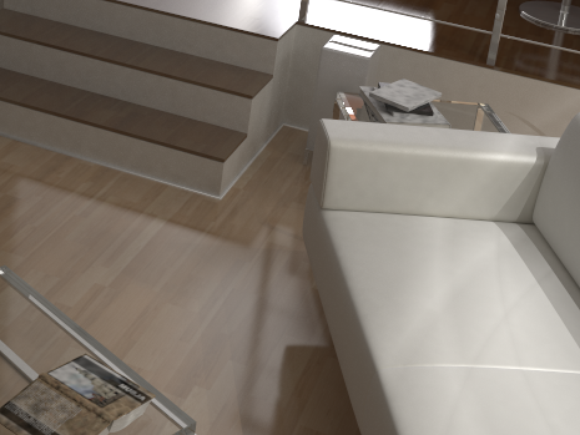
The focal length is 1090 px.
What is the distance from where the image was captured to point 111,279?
11.1ft

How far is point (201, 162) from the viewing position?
3899 mm

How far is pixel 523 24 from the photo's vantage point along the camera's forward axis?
4.76m

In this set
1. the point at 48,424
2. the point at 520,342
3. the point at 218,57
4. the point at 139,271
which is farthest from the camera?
the point at 218,57

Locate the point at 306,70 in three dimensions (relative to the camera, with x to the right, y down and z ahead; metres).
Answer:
(0.07, -0.58, 4.45)

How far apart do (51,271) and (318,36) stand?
1563 millimetres

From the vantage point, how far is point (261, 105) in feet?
13.7

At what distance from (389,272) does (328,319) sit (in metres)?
0.22

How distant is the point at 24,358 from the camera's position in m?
2.60

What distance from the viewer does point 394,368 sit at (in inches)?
101

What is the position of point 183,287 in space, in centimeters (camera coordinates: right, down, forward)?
(-32, 20, 342)

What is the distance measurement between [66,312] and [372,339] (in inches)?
39.0

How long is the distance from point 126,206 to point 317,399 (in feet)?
3.51

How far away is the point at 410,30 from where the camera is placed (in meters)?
4.47

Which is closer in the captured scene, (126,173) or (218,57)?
(126,173)

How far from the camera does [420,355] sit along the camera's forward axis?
8.54 ft

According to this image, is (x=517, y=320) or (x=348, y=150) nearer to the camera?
(x=517, y=320)

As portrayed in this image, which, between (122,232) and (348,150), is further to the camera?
(122,232)

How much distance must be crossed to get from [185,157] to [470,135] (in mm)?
1104

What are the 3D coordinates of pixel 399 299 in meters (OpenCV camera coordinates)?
(0.26, 0.19, 2.79)

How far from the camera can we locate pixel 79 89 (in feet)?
13.8

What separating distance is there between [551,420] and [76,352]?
1045 mm

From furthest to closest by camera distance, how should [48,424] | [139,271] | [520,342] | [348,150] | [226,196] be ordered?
1. [226,196]
2. [139,271]
3. [348,150]
4. [520,342]
5. [48,424]
